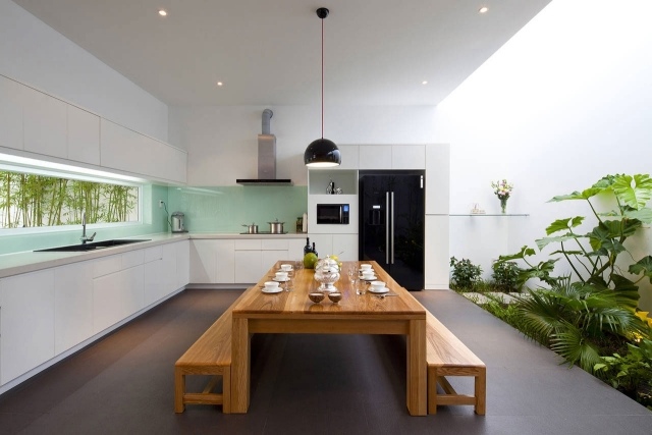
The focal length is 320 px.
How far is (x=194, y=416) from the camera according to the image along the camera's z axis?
1.89 meters

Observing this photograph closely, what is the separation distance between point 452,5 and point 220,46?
222 centimetres

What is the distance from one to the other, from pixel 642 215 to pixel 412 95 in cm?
304

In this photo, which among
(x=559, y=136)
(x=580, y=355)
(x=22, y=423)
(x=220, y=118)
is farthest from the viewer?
(x=220, y=118)

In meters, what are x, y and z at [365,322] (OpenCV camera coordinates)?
(0.23, 0.60, 1.83)

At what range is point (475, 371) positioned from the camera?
186cm

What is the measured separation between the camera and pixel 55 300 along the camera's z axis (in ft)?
7.97

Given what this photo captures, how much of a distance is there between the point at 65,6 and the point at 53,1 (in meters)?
0.08

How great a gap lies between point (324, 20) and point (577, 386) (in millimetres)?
3480

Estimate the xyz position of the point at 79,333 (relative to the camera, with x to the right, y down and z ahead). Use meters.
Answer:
(-2.06, 0.97, 2.67)

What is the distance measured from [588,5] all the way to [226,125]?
5.11 meters

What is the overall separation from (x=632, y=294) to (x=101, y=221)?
565 cm

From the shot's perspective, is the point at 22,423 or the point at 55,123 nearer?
the point at 22,423

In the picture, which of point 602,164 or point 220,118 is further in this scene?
point 220,118

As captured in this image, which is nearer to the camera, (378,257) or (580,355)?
(580,355)

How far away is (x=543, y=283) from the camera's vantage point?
14.7 ft

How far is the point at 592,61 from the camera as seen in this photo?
377 centimetres

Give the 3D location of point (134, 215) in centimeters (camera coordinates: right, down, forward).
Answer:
(-279, -3, 466)

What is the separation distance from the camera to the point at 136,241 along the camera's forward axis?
12.5 ft

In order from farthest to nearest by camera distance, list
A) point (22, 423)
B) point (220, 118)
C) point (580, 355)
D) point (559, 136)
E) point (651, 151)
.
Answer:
point (220, 118), point (559, 136), point (651, 151), point (580, 355), point (22, 423)

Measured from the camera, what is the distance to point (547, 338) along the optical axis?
2.93 meters

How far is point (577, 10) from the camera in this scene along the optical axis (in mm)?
3973

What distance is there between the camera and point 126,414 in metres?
1.92
